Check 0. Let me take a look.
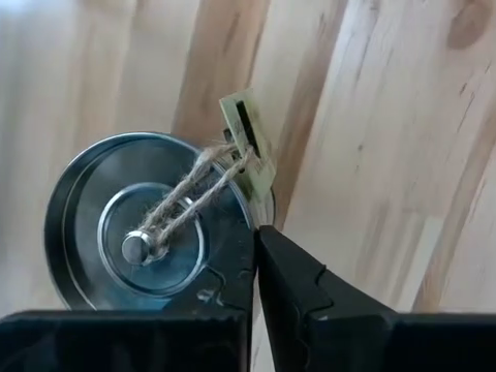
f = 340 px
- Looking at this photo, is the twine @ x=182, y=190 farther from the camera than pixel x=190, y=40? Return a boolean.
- false
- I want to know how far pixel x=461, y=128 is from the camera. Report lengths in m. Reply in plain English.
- Depth: 0.195m.
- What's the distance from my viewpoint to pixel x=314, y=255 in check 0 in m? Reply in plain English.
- Pixel x=314, y=255 in check 0 sits about 0.215m away.
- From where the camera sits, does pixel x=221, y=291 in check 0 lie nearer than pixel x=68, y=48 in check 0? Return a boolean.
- true
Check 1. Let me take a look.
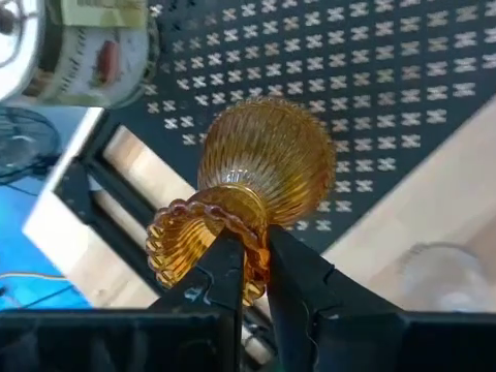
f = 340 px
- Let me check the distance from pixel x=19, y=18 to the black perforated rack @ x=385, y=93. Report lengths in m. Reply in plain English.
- approx 0.166m
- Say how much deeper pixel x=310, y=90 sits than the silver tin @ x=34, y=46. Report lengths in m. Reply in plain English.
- Pixel x=310, y=90 is 0.050m farther back.
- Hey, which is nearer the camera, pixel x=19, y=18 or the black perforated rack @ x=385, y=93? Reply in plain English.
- The closer one is pixel x=19, y=18.
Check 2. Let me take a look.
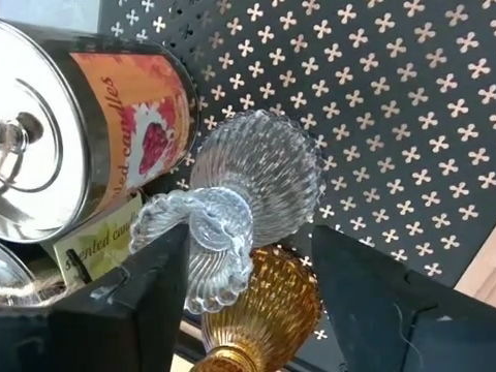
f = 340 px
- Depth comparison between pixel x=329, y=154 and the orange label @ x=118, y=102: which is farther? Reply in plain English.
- I think pixel x=329, y=154.
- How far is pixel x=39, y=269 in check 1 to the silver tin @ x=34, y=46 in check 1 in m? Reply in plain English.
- I get 1.999m.
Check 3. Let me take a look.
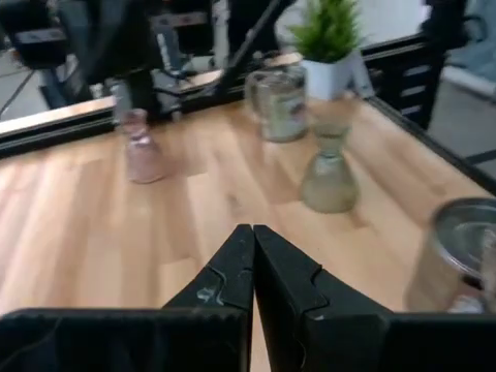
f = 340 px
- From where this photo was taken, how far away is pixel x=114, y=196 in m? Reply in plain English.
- Roughly 0.452m from the viewpoint.
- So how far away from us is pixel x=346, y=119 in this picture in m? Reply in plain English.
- Looks like 0.534m.
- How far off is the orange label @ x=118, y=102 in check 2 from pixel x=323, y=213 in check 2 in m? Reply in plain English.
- It's about 0.104m.
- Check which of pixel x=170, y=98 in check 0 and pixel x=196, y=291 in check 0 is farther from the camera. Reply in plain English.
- Pixel x=170, y=98 in check 0 is more distant.
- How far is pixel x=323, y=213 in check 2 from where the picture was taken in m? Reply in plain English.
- That's 0.163m.
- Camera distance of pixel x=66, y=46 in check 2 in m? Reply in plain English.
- Close to 0.102m.
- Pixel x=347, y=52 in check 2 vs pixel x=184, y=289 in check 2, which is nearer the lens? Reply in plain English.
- It's pixel x=184, y=289 in check 2.
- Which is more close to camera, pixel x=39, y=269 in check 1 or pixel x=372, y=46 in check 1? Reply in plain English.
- Pixel x=372, y=46 in check 1 is the nearer one.
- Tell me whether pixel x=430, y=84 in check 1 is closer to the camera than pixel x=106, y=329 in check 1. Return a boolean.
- false
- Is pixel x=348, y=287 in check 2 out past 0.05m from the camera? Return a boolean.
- true
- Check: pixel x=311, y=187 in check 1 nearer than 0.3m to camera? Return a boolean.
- true
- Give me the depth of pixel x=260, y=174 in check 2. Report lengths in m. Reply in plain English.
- Depth: 0.133m.
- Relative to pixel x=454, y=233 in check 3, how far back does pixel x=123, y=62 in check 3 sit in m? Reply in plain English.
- Estimated 0.050m.
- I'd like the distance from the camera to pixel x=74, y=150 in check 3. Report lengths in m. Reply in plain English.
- Estimated at 0.575m.
